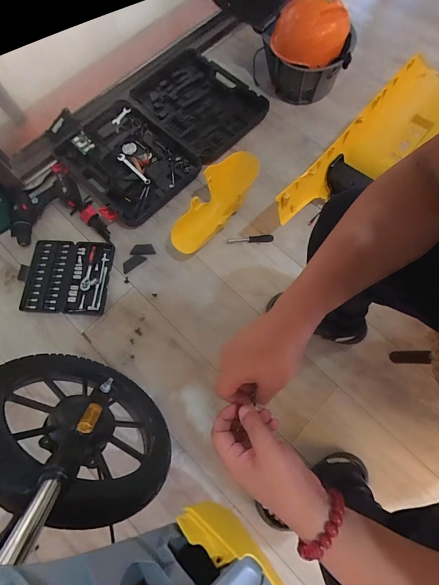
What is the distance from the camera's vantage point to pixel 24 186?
89.7 cm

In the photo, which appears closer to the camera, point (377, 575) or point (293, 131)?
point (377, 575)

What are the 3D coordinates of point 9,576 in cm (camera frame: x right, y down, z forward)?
(-16.2, 22.0, 21.8)

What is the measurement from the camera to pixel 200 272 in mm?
860

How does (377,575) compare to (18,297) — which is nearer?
(377,575)

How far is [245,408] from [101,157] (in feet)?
3.017

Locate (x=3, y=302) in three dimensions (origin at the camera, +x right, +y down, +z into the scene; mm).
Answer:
(-614, 28, 799)

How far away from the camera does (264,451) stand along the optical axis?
10.51 inches

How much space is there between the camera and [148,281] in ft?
2.752

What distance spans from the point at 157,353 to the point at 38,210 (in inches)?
22.87

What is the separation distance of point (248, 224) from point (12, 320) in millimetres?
744

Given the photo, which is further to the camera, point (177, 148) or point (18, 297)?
point (177, 148)

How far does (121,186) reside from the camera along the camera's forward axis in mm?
887

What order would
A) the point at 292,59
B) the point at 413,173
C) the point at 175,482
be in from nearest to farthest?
the point at 413,173
the point at 175,482
the point at 292,59

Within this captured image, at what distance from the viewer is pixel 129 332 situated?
0.797 m

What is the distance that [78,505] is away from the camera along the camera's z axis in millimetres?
405

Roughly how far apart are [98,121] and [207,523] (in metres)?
1.129

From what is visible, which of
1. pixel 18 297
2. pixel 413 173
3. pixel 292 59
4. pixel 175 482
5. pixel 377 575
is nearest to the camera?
pixel 377 575

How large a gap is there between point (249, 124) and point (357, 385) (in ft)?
2.919

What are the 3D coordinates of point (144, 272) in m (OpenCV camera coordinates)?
(-0.227, -0.059, 0.846)

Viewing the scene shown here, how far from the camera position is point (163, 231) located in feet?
2.860

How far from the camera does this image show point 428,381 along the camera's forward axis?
0.768m

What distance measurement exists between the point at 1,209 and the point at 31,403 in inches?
25.44
